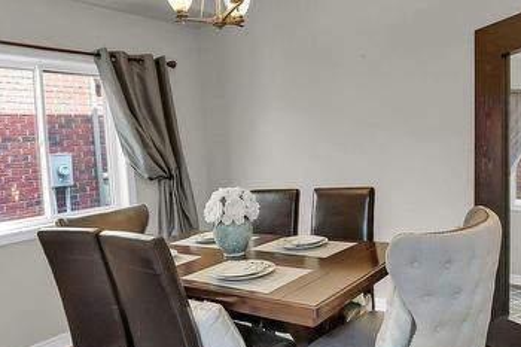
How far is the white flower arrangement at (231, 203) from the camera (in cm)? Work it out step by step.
Edges: (204, 207), (260, 207)
True span: about 26.3 cm
Span in pixels = 260 - 204 = 56 px
Focal length: about 500 px
Distance = focal length * true span / span in pixels = 500 * 26.3 / 56 = 234.8 cm
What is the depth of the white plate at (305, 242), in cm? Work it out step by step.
Edges: (282, 243), (328, 241)
True span: about 23.4 cm
Span in pixels = sqrt((328 - 282)^2 + (243 - 241)^2) = 46 px
Distance = focal length * true span / span in pixels = 500 * 23.4 / 46 = 254.3 cm
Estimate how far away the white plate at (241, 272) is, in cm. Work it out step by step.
Edges: (214, 275), (276, 266)
True span: about 25.8 cm
Span in pixels = sqrt((276 - 214)^2 + (275 - 266)^2) = 63 px
Distance = focal length * true span / span in pixels = 500 * 25.8 / 63 = 204.8 cm
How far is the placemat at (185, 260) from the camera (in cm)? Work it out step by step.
Edges: (174, 263), (200, 256)
True span: about 13.1 cm
Span in pixels = sqrt((200 - 174)^2 + (263 - 256)^2) = 27 px
Distance = focal length * true span / span in pixels = 500 * 13.1 / 27 = 242.6 cm
